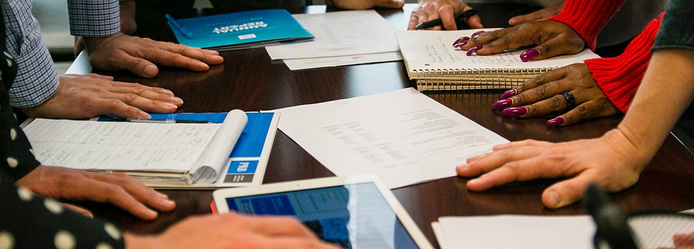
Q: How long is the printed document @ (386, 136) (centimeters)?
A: 26.0 centimeters
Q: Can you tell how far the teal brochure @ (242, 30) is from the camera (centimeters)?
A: 124.8 centimeters
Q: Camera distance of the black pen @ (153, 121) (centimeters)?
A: 88.5 centimeters
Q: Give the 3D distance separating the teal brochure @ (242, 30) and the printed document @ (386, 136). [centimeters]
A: 48.2 centimeters
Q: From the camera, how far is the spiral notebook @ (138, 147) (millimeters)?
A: 803 millimeters
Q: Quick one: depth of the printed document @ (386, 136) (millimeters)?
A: 856 millimeters
